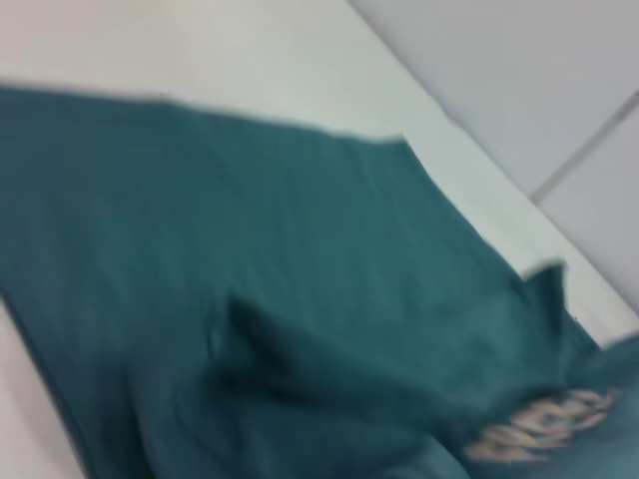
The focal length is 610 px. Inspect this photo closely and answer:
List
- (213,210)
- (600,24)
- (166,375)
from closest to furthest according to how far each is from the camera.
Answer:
(166,375), (213,210), (600,24)

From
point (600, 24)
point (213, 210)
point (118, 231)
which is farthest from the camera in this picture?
point (600, 24)

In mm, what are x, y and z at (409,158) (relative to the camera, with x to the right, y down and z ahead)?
(112, -99, 704)

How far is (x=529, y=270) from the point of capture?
0.71 meters

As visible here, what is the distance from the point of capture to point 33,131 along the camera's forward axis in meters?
0.35

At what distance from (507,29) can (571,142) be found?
19.8cm

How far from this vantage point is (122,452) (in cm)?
25.6

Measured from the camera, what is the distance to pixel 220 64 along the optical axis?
578 mm

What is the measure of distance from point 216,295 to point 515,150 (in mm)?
717

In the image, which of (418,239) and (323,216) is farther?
(418,239)

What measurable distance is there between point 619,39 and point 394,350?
64.7cm

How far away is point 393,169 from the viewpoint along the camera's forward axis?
2.124ft

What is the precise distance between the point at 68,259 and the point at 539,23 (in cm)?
81.3

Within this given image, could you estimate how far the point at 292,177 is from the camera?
0.50 metres

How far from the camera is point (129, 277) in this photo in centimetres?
31.5

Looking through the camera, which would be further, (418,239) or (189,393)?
(418,239)

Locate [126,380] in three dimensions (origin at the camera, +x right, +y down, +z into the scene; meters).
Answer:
(-0.084, 0.062, 0.277)

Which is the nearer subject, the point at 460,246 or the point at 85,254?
the point at 85,254

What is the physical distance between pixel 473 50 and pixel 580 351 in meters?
0.54

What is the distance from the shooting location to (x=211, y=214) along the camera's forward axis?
39.7 cm

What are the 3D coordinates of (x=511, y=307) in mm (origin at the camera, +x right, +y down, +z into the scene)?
(187, 61, 576)

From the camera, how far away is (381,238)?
0.52 metres

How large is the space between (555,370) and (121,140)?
15.93 inches
